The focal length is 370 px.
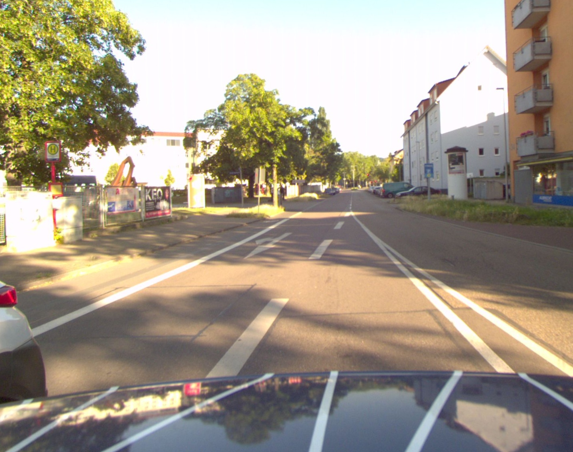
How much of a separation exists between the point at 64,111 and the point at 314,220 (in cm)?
1175

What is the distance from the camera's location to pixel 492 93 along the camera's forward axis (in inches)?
1658

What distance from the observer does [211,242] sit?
13.3 meters

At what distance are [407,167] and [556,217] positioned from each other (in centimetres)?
6617

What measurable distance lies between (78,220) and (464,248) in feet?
38.9

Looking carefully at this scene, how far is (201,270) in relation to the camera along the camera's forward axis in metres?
8.62

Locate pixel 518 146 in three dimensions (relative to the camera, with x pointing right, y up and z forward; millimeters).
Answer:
(14885, 5014, 21231)

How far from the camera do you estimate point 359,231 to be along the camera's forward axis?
13.6 metres

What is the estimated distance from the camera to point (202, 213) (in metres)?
24.4

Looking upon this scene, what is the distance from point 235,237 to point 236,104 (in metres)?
14.4

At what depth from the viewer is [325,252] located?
9801 mm

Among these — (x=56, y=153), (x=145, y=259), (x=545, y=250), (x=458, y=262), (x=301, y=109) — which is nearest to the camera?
(x=458, y=262)

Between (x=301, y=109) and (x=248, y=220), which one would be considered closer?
(x=248, y=220)

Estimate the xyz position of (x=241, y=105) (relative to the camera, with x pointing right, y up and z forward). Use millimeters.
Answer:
(-2795, 7818, 23621)

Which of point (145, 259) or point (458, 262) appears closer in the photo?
point (458, 262)

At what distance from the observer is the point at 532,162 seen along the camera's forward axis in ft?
64.2

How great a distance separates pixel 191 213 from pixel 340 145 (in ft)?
146

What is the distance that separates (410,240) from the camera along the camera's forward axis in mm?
11005

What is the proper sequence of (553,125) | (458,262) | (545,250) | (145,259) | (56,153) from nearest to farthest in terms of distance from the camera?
(458,262) < (545,250) < (145,259) < (56,153) < (553,125)

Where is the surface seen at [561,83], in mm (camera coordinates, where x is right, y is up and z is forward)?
(15210, 7771, 17691)

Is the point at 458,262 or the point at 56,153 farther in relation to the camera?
the point at 56,153

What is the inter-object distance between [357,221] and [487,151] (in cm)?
3543

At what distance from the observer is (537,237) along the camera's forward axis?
34.3 ft
